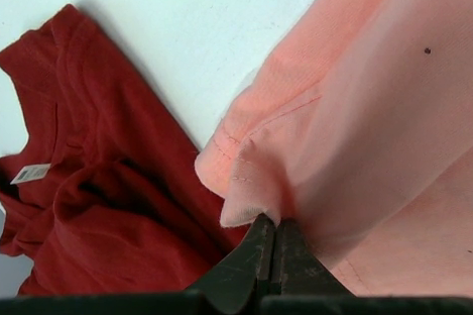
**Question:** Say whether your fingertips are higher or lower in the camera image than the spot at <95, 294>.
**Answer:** higher

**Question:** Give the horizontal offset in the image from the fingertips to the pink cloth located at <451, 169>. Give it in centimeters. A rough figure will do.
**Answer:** right: 5 cm

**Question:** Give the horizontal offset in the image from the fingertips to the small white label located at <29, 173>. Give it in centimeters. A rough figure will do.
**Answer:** left: 17 cm

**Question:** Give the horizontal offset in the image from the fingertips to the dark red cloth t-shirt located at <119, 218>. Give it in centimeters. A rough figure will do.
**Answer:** left: 8 cm

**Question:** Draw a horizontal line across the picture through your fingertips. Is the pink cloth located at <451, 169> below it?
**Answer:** no

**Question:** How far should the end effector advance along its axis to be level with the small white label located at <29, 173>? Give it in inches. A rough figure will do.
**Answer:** 3 in

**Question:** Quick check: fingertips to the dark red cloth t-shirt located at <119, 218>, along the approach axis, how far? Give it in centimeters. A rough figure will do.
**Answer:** 2 cm

